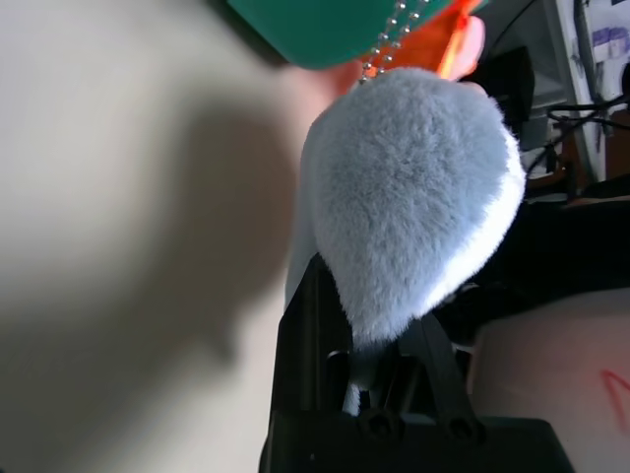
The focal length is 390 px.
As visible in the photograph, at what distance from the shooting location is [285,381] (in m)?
0.08

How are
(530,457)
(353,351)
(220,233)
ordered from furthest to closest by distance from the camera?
(220,233), (353,351), (530,457)

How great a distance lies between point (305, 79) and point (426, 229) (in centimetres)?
13.3

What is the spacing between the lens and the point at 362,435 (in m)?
0.06

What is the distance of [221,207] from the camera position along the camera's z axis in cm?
15.9

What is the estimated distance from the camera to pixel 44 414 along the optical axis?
113 millimetres

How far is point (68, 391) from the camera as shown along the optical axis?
11.8 cm

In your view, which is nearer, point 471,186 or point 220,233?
point 471,186

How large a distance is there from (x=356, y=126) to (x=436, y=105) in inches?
0.81

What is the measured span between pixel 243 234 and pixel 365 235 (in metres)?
0.09

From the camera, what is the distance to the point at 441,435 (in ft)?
0.20

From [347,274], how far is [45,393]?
97 millimetres

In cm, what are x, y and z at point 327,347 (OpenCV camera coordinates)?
(0.3, 2.3, 8.3)

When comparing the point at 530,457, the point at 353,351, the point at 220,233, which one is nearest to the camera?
the point at 530,457

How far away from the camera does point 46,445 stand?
0.372 ft

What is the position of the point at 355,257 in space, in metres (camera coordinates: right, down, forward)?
(0.010, 0.005, 0.092)

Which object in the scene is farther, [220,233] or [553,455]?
[220,233]

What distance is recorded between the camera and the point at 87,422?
0.12m

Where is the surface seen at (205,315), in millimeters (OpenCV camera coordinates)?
(-42, 30, 152)

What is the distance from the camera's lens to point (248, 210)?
168mm

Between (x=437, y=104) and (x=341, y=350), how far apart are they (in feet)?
0.21
